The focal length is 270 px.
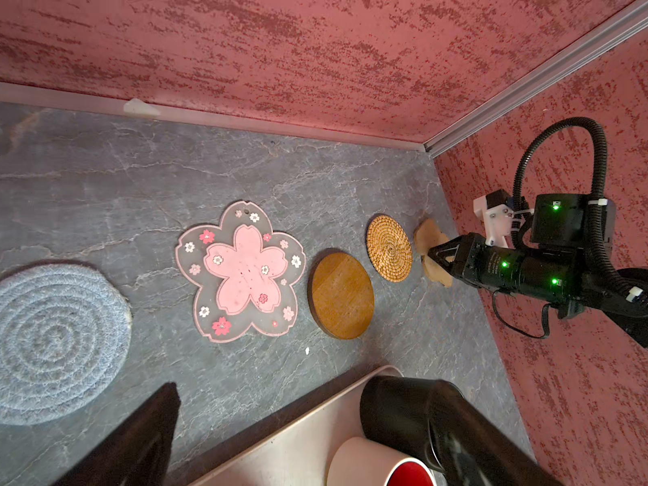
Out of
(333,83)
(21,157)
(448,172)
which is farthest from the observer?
(448,172)

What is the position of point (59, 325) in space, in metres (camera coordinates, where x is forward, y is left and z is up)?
(0.199, 0.208, -0.061)

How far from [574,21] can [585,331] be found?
490 millimetres

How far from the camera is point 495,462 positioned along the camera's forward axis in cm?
6.8

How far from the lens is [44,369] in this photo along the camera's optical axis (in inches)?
7.41

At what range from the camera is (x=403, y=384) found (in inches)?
12.93

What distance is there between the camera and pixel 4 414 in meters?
0.171

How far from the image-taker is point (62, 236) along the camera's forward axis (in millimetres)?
218

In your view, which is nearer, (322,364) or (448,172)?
(322,364)

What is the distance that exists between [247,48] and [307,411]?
1.246 feet

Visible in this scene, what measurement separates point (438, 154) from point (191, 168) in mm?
598

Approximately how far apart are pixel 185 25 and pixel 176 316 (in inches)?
10.08

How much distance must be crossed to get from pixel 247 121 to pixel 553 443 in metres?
0.834

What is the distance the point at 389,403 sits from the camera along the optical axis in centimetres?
32.3

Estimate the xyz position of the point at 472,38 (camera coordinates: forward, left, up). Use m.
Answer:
(0.385, -0.199, 0.261)

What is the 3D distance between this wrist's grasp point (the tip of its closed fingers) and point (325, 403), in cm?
24.5

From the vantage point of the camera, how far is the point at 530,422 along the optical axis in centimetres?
63.2

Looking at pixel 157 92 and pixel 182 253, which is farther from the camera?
pixel 157 92

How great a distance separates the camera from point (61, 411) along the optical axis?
7.42 inches

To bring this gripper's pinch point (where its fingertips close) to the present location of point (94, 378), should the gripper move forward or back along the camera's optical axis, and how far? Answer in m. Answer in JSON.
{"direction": "forward", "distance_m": 0.108}

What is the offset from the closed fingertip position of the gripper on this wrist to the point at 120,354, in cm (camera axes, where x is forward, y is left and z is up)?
(12.2, 16.4, -3.8)

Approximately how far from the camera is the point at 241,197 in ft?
1.088

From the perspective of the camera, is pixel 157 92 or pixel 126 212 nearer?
pixel 126 212

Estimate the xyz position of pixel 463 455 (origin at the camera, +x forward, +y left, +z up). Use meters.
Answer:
(0.081, -0.039, -0.056)

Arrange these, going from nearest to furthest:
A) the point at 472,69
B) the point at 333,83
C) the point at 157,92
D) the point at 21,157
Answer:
the point at 21,157
the point at 157,92
the point at 333,83
the point at 472,69

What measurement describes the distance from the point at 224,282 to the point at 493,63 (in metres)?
0.523

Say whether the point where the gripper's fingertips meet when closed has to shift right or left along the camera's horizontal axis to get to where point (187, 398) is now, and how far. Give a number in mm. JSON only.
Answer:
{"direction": "left", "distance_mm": 119}
